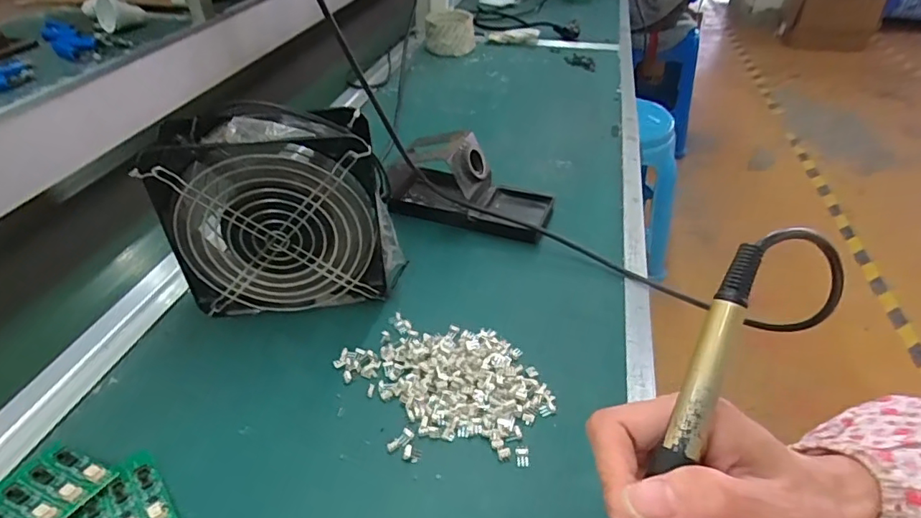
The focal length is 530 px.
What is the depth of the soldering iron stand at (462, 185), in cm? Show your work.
Opposite edges: (387, 166), (553, 205)
Real size ≈ 17.1 cm
Apparent size = √((553 − 387)² + (205 − 166)²) = 171 px
Distance from the camera = focal length × real size ÷ apparent size = 530 × 17.1 ÷ 171 = 53.0 cm
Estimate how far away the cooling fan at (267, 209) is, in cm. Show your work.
Opposite edges: (129, 173), (383, 173)
Real size ≈ 19.3 cm
Apparent size = 383 − 129 = 254 px
Distance from the camera = focal length × real size ÷ apparent size = 530 × 19.3 ÷ 254 = 40.3 cm
